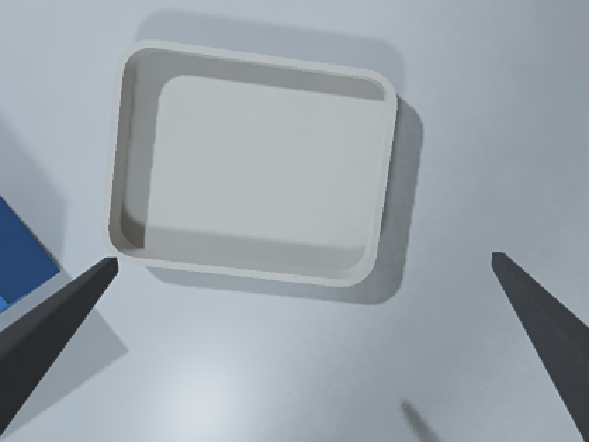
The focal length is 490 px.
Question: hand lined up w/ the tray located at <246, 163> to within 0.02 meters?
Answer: no

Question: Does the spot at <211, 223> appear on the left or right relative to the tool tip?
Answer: left

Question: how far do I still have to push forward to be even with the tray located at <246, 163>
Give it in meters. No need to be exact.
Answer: around 0.12 meters

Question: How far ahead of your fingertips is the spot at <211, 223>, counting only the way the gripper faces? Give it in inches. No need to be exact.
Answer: around 4 inches

